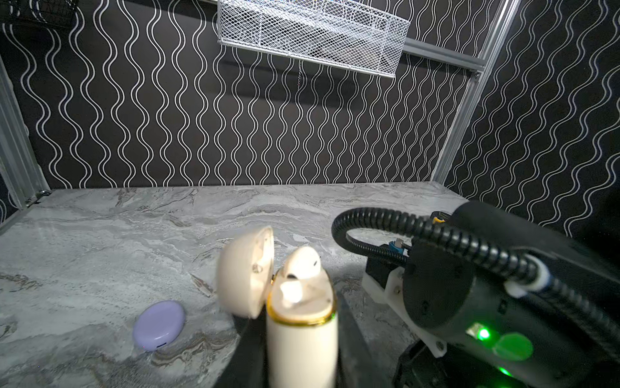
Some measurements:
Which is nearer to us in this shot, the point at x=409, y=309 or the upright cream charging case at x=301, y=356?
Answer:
The upright cream charging case at x=301, y=356
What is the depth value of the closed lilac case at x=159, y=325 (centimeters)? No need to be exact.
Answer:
25 centimeters
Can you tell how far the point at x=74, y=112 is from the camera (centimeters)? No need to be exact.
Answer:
45 centimeters
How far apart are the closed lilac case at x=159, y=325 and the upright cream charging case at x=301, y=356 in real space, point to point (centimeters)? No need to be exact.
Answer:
27 centimeters
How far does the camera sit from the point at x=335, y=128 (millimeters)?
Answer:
680 millimeters
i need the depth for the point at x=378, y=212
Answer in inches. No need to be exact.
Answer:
4 inches
